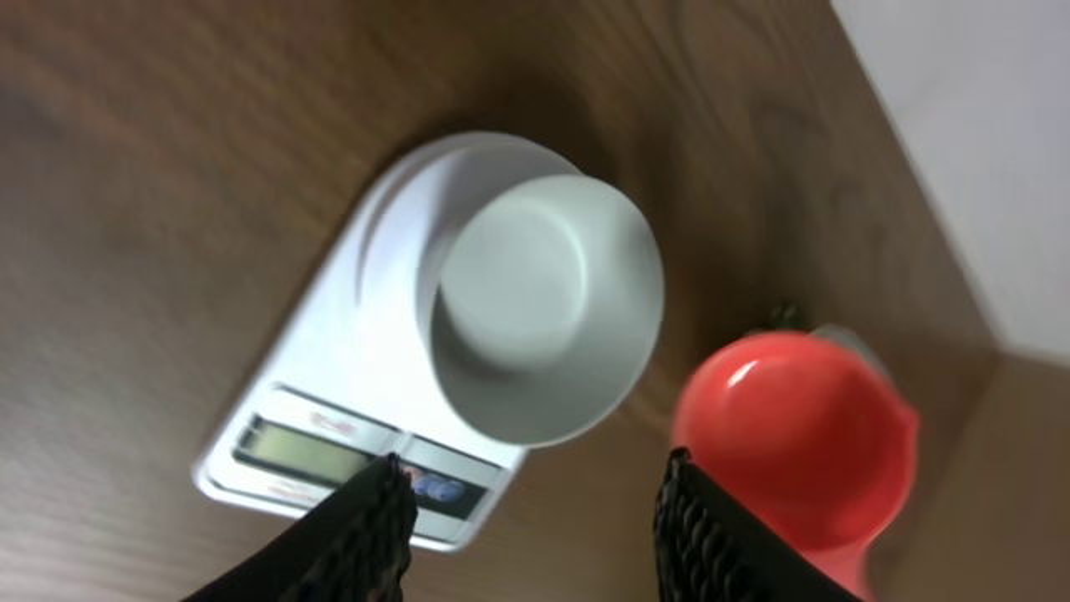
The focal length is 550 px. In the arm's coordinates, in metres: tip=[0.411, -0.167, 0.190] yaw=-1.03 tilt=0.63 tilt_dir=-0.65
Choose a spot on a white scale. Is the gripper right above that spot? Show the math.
White scale: pixel (343, 403)
Going straight down, the gripper lands at: (312, 299)
Gap right in the picture ≈ 0.010 m
Gap up in the picture ≈ -0.051 m
Picture right, in the arm's axes = (cos(yaw), sin(yaw)) = (cos(-1.03), sin(-1.03)) = (0.515, -0.857)
Picture up, in the arm's axes = (-sin(yaw), cos(yaw)) = (0.857, 0.515)
Move = gap right × picture right + gap up × picture up = 0.010 × (0.515, -0.857) + (-0.051) × (0.857, 0.515) = (-0.039, -0.035) m
New position = tip + move = (0.411, -0.167) + (-0.039, -0.035) = (0.372, -0.202) m
Distance to move = √((-0.039)² + (-0.035)²) = 0.052 m
Lined up (within 0.02 m)? 0.052 ≥ 0.02, so no
